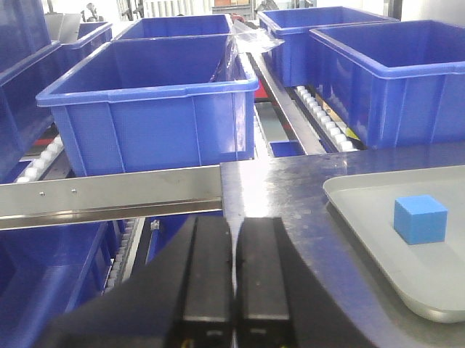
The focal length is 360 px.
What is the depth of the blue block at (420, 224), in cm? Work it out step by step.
Real size ~ 4.8 cm
Edge pixels: (420, 195), (420, 243)
Size in pixels = 243 - 195 = 48 px
Distance = focal length * real size / size in pixels = 360 * 4.8 / 48 = 36.0 cm
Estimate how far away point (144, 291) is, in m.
0.078
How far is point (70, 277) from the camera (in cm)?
117.5
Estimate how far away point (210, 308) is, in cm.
7.7
